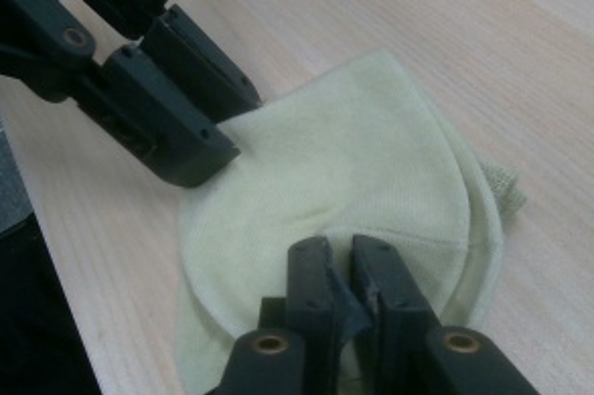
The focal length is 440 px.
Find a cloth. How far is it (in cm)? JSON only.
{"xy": [355, 163], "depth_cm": 10.8}
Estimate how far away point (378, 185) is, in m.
0.100
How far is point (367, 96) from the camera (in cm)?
11.8
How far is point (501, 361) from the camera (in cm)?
6.1
